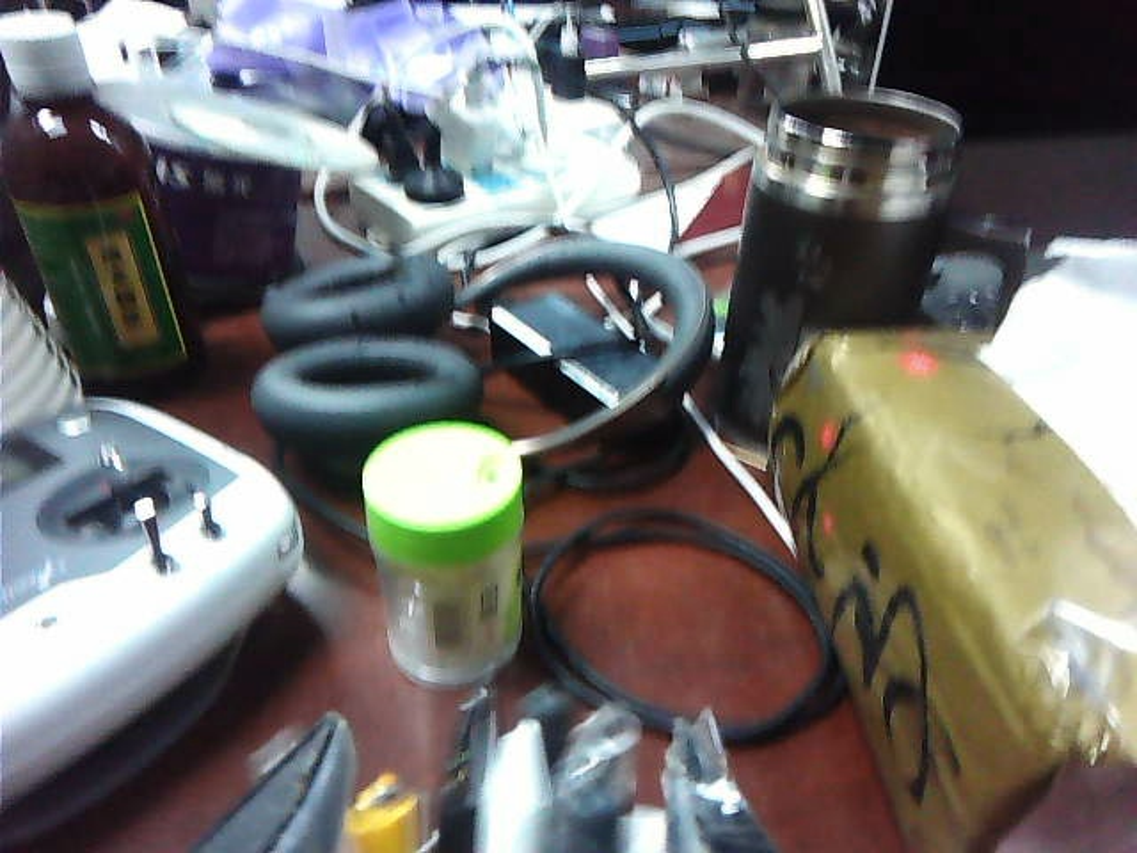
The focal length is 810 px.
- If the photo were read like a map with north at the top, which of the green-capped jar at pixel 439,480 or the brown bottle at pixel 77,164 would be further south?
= the green-capped jar
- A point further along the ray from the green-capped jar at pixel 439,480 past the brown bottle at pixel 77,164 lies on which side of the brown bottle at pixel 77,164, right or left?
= left
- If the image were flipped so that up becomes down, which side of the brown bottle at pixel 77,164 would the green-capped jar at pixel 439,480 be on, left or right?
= right
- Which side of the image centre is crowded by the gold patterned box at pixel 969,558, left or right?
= right
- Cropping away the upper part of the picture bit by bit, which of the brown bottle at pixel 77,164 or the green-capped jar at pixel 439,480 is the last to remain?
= the green-capped jar
